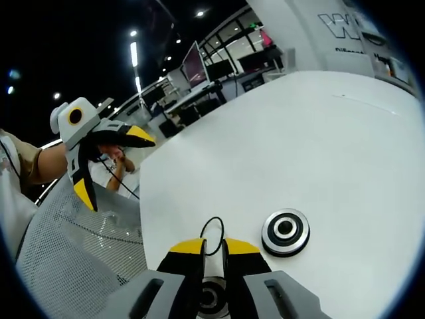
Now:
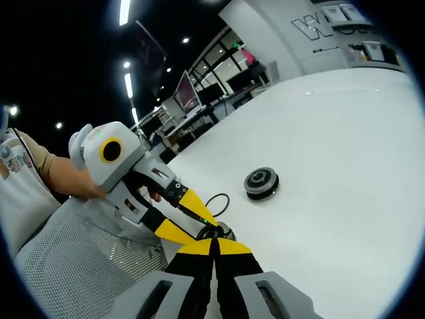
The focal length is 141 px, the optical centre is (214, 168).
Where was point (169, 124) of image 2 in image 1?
[172, 95]
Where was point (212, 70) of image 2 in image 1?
[224, 47]
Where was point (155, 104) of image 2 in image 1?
[160, 74]
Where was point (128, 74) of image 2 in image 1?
[134, 43]
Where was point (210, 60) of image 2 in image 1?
[223, 36]
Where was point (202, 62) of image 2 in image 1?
[215, 37]
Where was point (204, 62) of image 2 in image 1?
[217, 38]
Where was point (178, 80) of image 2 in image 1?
[186, 51]
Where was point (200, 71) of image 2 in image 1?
[212, 45]
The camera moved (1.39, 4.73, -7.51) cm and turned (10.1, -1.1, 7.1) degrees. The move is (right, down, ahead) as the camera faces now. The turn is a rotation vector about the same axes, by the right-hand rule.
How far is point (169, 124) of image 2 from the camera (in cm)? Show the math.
Match in image 1: (172, 95)
Lens distortion: too large to triangulate
Estimated depth: about 392.0 cm
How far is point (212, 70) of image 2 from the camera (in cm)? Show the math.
Match in image 1: (224, 47)
Lens distortion: too large to triangulate
Estimated depth: about 336.4 cm
